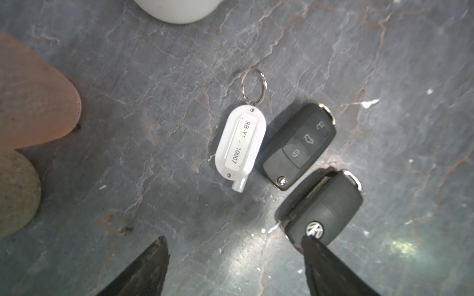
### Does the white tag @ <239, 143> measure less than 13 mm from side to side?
no

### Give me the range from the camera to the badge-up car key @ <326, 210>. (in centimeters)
Maybe 12.1 cm.

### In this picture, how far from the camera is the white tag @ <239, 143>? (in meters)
Its depth is about 0.122 m.

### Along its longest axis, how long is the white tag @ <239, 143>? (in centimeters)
Maybe 5.5 cm.

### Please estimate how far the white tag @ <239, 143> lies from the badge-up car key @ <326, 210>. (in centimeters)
I'd say 7.8 cm.

